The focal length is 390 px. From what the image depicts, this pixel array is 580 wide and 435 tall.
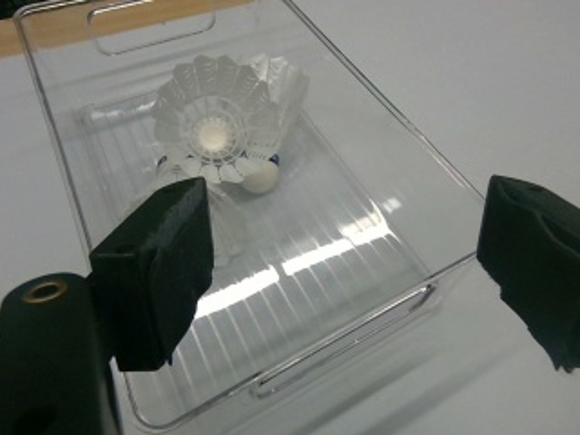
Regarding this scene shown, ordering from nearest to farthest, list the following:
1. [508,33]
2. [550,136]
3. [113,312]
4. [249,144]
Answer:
[113,312], [249,144], [550,136], [508,33]

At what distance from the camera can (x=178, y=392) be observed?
197mm

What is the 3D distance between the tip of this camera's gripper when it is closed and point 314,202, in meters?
0.15

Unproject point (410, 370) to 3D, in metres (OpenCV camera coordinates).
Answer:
(0.063, 0.080, 0.201)

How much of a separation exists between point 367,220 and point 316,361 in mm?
95

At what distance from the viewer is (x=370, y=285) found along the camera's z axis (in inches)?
8.93

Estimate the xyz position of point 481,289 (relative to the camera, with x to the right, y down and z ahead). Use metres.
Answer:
(0.114, 0.043, 0.225)

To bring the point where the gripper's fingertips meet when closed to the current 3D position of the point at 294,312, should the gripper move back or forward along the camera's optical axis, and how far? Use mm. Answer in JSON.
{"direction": "forward", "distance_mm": 111}

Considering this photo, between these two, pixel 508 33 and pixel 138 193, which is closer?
pixel 138 193

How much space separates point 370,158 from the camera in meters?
0.28

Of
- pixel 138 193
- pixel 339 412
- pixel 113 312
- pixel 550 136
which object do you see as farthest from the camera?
pixel 550 136

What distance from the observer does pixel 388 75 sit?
33.7cm

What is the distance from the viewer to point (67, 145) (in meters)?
0.29

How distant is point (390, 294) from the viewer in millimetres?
223

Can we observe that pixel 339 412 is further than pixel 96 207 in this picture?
No

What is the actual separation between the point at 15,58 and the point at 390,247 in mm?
345

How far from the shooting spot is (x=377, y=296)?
8.78 inches

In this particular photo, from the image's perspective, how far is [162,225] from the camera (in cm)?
8.1

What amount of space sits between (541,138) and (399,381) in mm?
226

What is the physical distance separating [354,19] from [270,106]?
0.21 metres

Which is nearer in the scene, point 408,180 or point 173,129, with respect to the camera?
point 173,129

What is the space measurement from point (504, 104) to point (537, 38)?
12.1 centimetres

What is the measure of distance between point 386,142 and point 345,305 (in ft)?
0.44

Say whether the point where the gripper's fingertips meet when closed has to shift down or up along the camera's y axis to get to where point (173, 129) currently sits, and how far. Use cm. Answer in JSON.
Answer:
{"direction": "up", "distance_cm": 4.5}

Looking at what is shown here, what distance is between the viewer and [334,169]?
0.907 feet

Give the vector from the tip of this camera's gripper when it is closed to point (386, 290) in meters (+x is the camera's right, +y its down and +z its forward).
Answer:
(0.044, 0.047, 0.118)

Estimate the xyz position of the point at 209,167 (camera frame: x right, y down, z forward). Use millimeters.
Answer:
(-47, -29, 236)
